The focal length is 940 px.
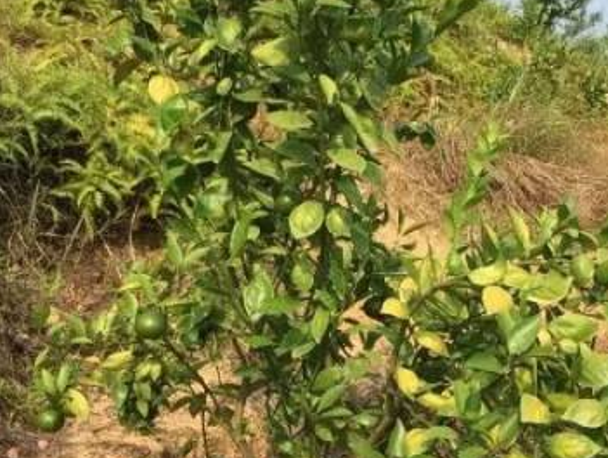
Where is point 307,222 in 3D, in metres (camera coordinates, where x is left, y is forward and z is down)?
(-0.01, 1.73, -0.01)

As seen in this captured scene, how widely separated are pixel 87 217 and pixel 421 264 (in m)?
2.00

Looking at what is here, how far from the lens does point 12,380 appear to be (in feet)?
9.10

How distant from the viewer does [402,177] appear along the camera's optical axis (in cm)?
528

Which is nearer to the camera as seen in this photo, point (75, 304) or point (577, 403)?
point (577, 403)

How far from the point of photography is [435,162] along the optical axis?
5.48m

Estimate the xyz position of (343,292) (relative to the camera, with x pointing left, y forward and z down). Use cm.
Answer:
(-8, 187, 13)

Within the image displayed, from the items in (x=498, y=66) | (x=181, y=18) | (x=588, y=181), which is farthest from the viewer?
(x=498, y=66)

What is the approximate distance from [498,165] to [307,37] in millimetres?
3994

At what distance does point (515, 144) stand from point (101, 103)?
123 inches

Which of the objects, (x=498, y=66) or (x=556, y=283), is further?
(x=498, y=66)

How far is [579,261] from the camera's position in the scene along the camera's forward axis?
5.22 feet

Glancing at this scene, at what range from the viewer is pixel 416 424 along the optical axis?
6.21ft

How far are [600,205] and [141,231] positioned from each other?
10.7ft

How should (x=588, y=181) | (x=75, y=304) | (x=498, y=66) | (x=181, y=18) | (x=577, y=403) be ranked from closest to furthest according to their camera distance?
(x=577, y=403) < (x=181, y=18) < (x=75, y=304) < (x=588, y=181) < (x=498, y=66)

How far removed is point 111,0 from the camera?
2.02 m

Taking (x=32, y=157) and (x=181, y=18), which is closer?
(x=181, y=18)

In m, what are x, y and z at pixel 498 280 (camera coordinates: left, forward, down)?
(-0.32, 1.53, 0.08)

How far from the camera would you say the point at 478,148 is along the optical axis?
75.2 inches

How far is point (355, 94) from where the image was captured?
5.71 feet

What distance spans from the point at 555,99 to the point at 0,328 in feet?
17.1

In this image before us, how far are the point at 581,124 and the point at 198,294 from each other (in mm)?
5428

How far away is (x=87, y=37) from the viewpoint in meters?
4.60
